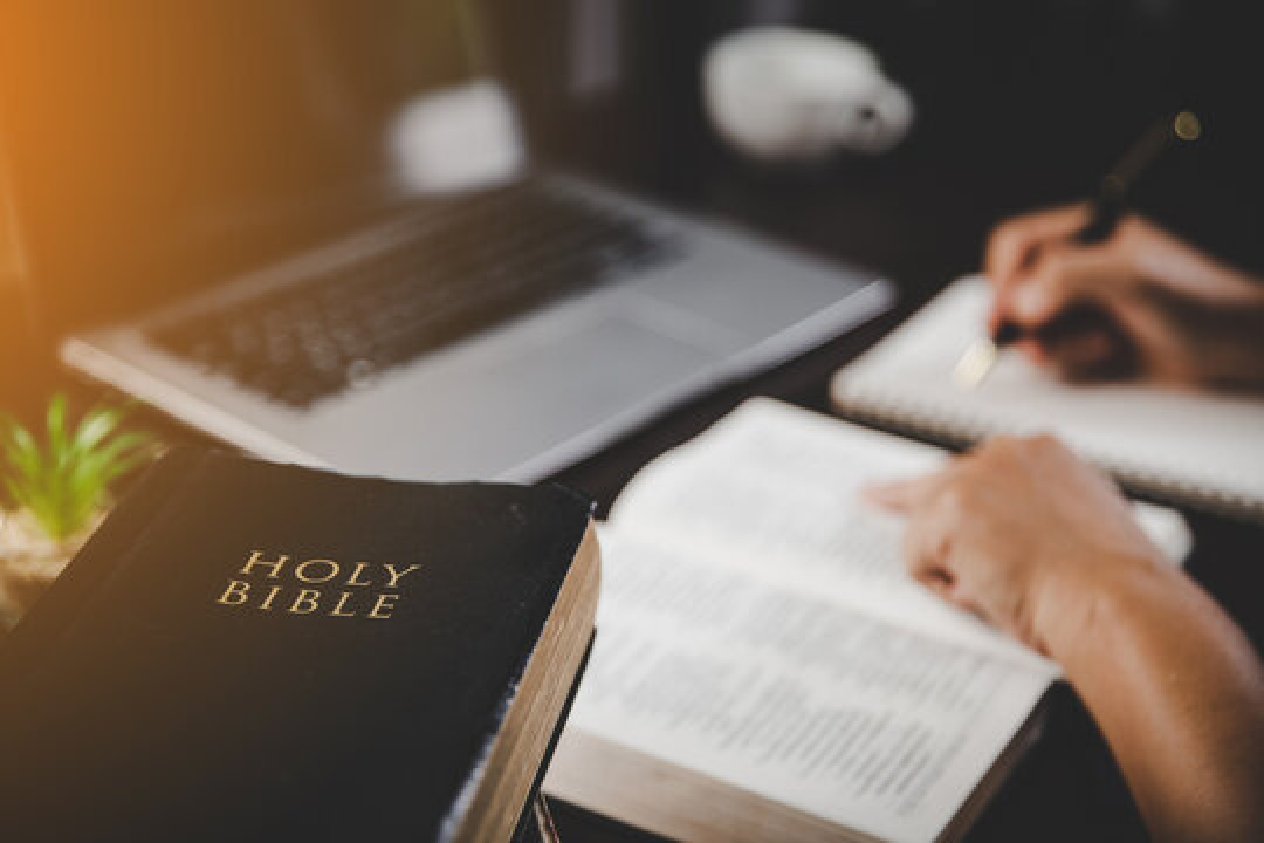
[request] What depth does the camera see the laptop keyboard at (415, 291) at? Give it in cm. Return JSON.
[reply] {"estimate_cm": 80.3}
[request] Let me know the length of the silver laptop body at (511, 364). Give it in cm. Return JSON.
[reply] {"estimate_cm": 32.1}
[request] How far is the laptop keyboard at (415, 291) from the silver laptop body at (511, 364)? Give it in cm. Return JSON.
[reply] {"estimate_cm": 7.0}
